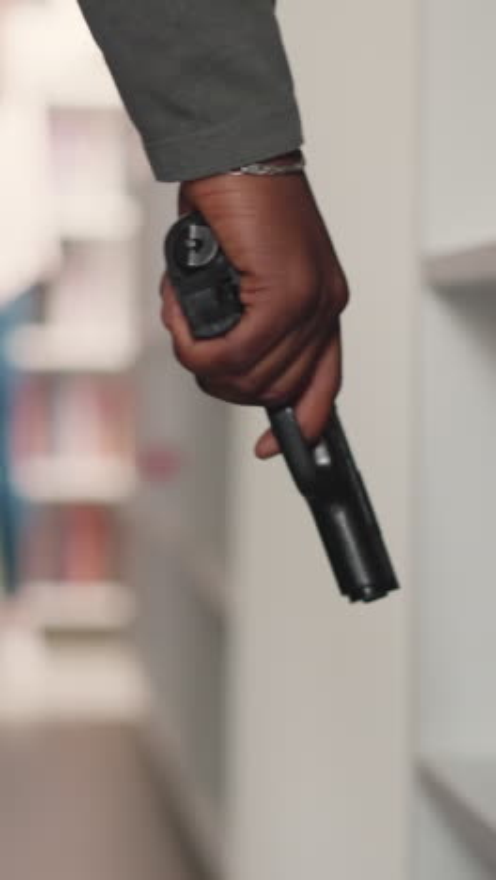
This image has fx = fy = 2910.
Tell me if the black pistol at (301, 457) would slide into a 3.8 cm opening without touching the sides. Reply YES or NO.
YES

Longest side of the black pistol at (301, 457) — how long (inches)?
7.3 in

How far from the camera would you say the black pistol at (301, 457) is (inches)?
49.3 in

